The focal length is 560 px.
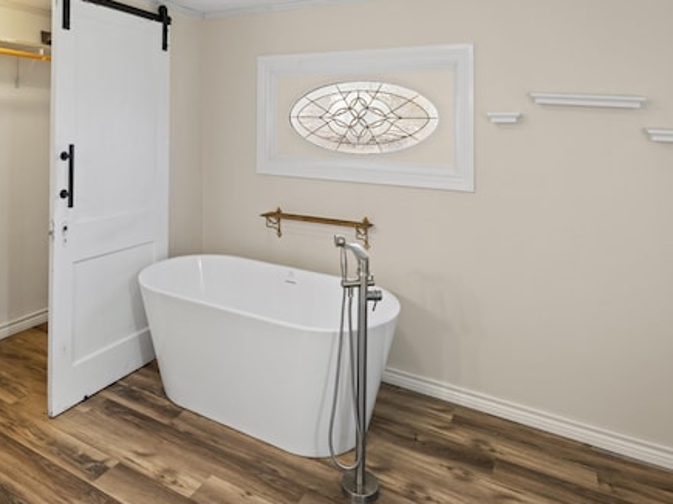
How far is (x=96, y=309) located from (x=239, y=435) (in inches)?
40.9

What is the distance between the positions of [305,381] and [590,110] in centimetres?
177

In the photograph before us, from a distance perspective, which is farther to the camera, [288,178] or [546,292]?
[288,178]

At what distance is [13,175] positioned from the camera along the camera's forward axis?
3568mm

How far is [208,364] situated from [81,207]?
1.04 meters

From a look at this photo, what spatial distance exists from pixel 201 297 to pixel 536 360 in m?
1.90

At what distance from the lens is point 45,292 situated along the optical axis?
3955 millimetres

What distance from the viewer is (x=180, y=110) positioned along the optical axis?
3.47m

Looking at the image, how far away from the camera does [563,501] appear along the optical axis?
2.36m

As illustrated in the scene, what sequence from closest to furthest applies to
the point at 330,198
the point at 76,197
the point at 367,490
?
the point at 367,490
the point at 76,197
the point at 330,198

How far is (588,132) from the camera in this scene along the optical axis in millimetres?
2645

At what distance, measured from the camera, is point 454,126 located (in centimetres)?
295

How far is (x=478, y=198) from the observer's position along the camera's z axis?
2.93m

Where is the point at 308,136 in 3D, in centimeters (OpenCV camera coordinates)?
(-17, -70, 337)

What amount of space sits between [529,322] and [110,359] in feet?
7.41

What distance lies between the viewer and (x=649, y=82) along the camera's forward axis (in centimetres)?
251

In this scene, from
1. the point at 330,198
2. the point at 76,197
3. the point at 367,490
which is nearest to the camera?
the point at 367,490

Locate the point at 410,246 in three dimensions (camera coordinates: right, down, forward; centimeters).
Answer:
(40, -3, 313)

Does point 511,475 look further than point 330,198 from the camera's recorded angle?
No

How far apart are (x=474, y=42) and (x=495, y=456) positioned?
1991 millimetres

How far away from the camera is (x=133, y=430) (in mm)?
2673

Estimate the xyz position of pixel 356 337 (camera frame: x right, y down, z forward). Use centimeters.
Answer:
(8, 36, 241)
